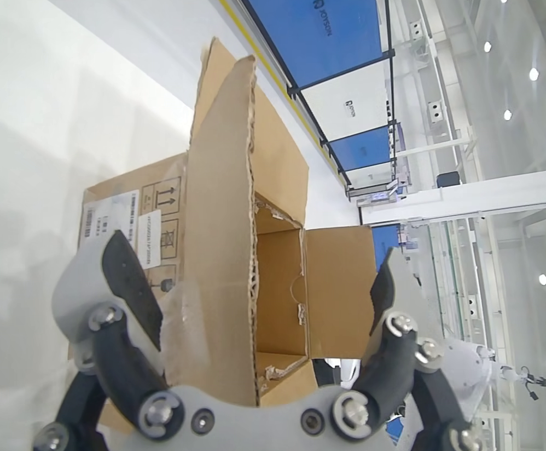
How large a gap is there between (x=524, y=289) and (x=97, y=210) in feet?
28.27

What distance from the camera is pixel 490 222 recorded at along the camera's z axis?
6.60 m

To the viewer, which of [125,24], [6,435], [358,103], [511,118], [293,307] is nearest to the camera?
[6,435]

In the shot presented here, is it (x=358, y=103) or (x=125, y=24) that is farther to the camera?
(x=358, y=103)

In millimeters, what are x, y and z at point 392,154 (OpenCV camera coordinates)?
(2054, -1224, 4632)

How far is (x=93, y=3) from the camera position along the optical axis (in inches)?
39.51

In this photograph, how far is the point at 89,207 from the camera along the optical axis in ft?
0.92

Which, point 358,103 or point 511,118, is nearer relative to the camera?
point 358,103

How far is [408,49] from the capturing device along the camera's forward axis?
19.172 feet

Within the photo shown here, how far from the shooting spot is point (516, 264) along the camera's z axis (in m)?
6.22

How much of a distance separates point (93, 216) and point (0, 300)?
11.2cm

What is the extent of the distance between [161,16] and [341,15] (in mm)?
1586

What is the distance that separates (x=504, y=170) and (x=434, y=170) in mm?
1474

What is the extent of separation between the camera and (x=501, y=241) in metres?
6.43

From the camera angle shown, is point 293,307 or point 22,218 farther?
point 293,307

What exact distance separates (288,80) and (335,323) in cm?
307.9

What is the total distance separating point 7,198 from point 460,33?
9.37 meters

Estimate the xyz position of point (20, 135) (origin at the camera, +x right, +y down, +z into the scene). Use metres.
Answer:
(-0.253, -0.091, 0.241)

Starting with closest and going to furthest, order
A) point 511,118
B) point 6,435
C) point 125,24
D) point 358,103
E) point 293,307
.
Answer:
point 6,435 → point 293,307 → point 125,24 → point 358,103 → point 511,118

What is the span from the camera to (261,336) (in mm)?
467

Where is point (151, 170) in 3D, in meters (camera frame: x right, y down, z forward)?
(-0.115, -0.053, 0.243)

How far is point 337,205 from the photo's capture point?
491.5cm

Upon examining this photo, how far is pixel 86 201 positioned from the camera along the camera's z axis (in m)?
0.29
